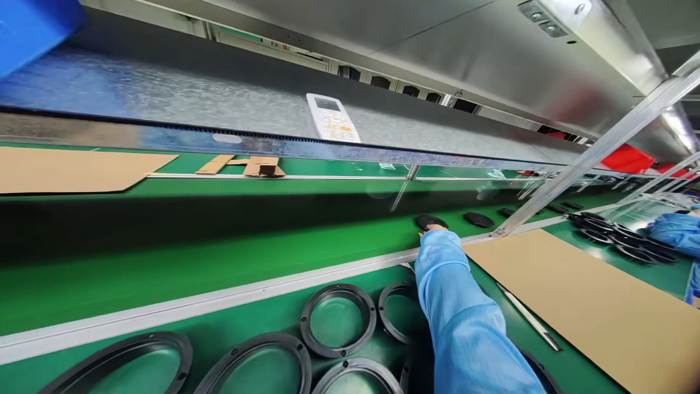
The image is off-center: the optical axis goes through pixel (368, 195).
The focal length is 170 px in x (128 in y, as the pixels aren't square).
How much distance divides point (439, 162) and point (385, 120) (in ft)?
0.495

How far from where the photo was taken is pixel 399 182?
4.038 feet

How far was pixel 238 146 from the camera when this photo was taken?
16.7 centimetres

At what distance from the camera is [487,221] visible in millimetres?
766

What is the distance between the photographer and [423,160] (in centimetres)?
26.9

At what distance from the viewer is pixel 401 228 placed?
0.669 meters

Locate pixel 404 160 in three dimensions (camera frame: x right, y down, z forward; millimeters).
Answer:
(52, -67, 254)

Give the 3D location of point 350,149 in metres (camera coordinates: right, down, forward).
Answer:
(-0.023, -0.073, 0.209)

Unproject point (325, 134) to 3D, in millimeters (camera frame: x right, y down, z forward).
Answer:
(-52, -95, 205)

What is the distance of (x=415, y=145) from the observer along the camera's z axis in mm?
317

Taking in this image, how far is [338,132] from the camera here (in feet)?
0.690

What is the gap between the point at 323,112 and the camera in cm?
23.6

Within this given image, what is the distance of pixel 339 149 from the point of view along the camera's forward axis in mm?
204
